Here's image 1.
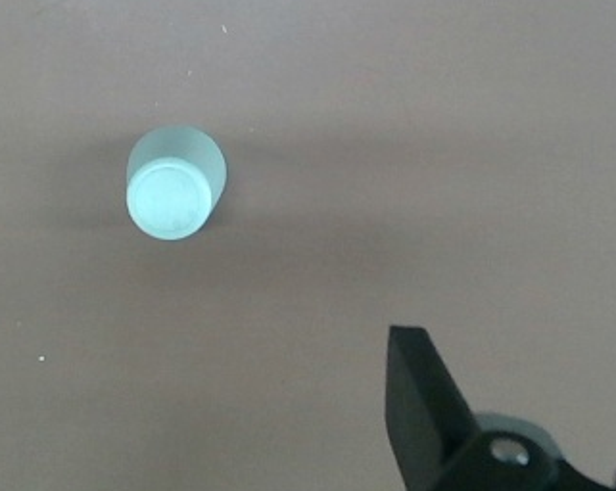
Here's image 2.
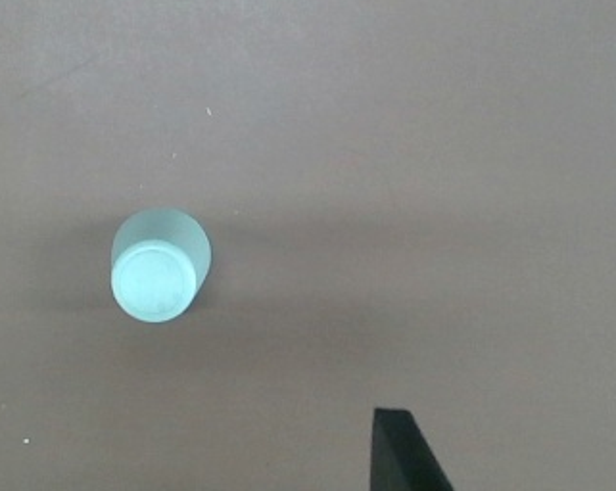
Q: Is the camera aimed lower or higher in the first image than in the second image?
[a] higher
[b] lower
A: [b]
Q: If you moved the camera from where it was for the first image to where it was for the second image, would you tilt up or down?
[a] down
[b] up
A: [b]
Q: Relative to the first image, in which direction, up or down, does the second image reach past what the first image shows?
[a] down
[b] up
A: [b]
